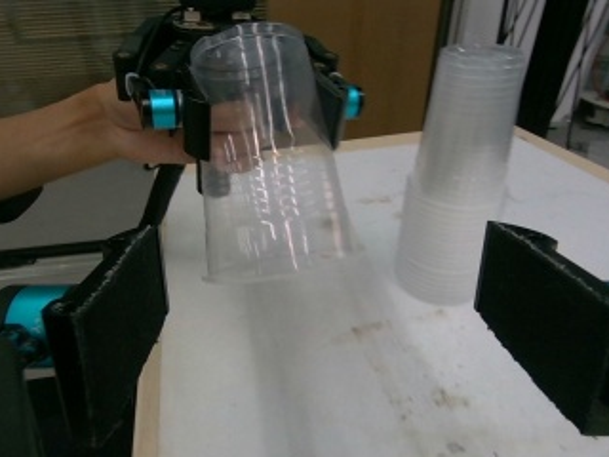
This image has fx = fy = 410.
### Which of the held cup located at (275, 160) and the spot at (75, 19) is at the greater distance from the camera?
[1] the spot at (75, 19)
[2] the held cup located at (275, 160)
[1]

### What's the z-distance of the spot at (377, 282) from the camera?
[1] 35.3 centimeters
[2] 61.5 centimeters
[1]

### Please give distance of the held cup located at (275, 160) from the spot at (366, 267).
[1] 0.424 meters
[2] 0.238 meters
[2]

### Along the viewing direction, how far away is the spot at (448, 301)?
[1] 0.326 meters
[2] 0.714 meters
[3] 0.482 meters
[1]

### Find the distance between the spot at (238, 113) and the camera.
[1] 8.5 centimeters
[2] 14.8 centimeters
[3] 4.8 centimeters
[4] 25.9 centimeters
[2]

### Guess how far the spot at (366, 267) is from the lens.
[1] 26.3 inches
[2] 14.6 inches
[2]

